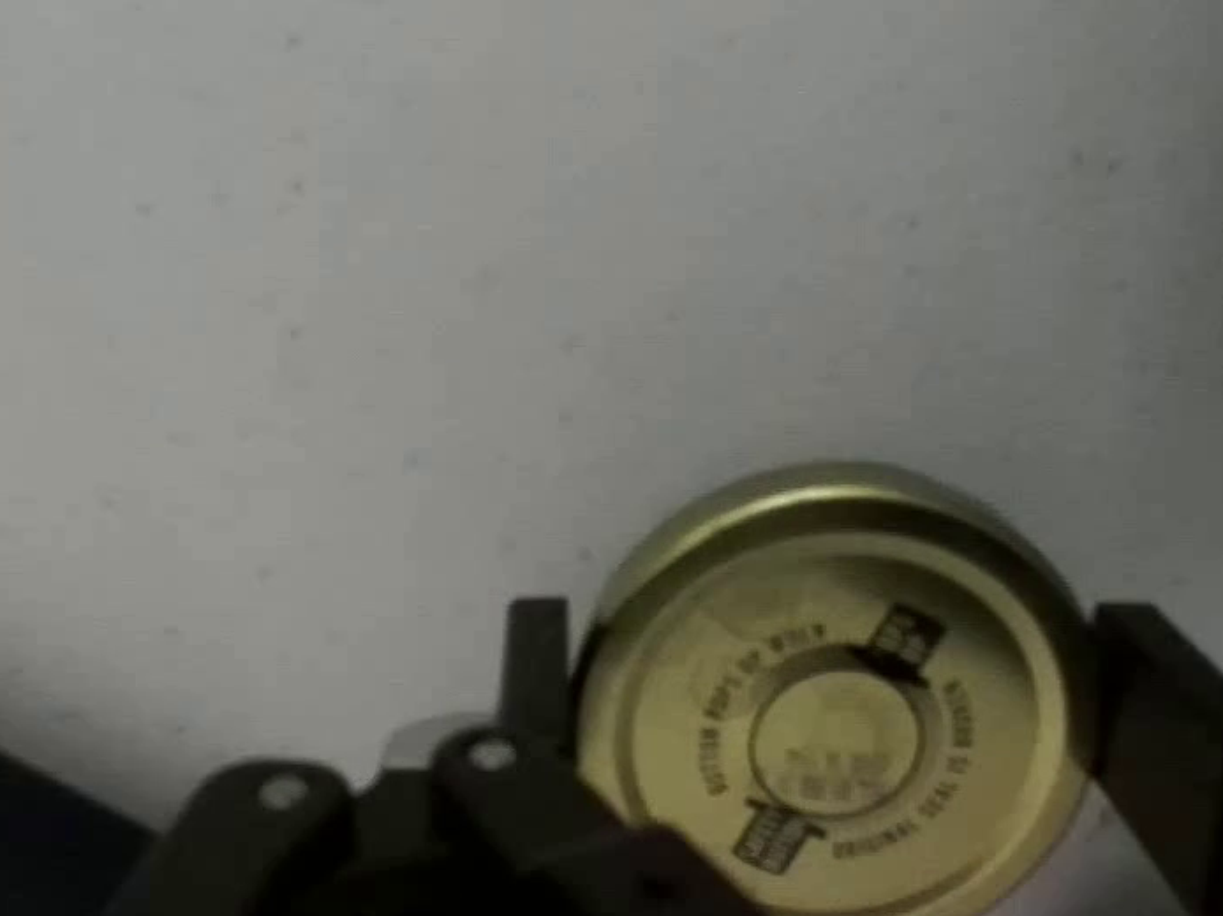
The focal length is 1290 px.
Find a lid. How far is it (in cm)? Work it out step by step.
Pixel: (839, 737)
Opposite edges: (641, 544), (1056, 842)
Span in pixels = sqrt((1056 - 641)^2 + (842 - 544)^2) = 511 px
Physical span ≈ 6.8 cm
Distance from the camera = focal length * physical span / span in pixels = 1290 * 6.8 / 511 = 17.2 cm
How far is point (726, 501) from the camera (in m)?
0.166
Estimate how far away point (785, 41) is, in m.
0.155
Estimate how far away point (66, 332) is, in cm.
16.9
